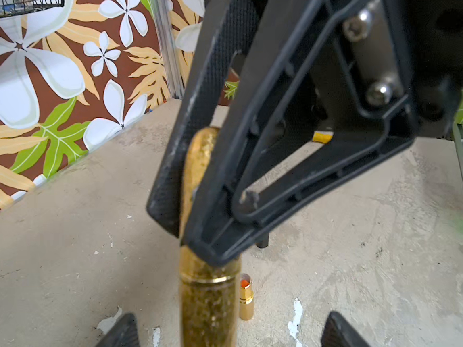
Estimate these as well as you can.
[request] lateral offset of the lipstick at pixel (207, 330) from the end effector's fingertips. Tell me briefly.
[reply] Maybe 0.008 m to the left.
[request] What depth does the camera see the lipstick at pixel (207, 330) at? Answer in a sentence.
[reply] I'd estimate 0.078 m.
